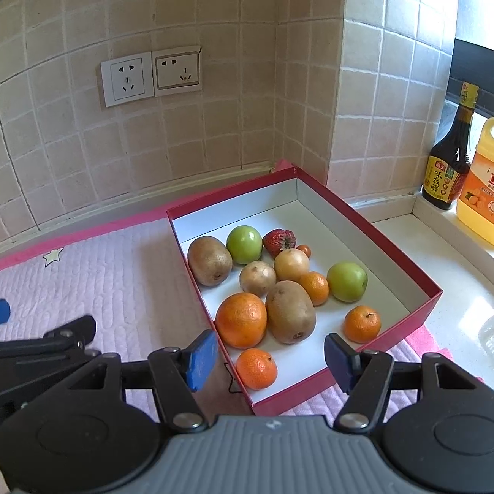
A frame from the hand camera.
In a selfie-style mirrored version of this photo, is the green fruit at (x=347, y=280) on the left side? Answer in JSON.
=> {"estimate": "yes"}
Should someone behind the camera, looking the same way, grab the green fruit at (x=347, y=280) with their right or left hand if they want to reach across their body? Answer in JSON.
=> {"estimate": "left"}
